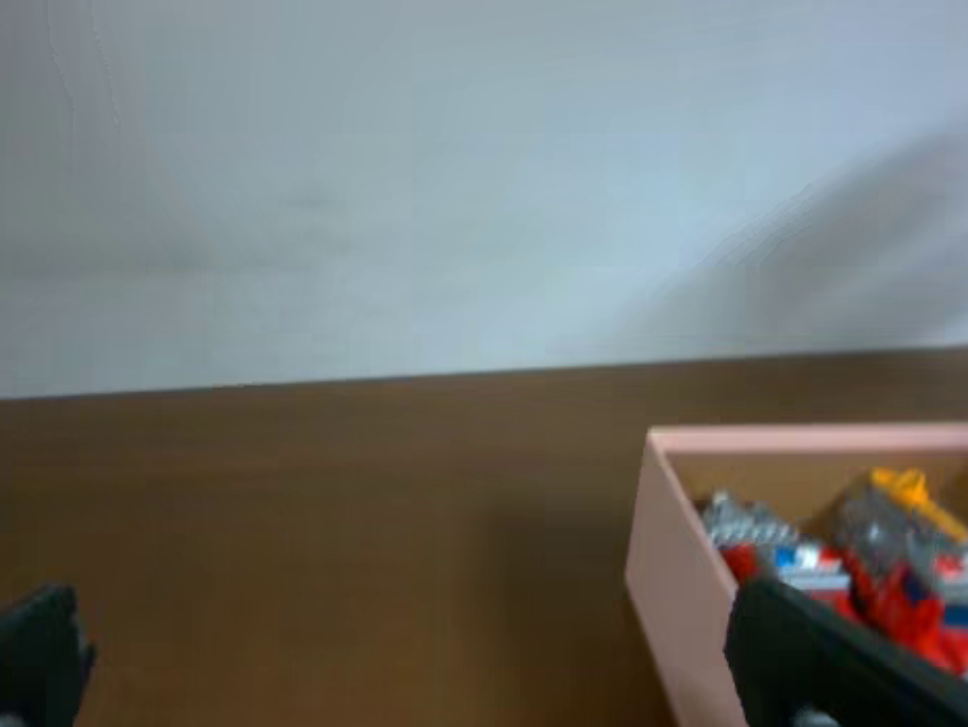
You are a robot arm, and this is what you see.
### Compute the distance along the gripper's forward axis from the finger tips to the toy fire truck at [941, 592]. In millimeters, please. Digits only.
152

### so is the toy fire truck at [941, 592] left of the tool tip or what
No

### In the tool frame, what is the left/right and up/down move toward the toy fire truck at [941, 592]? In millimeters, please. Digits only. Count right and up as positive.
232, -143

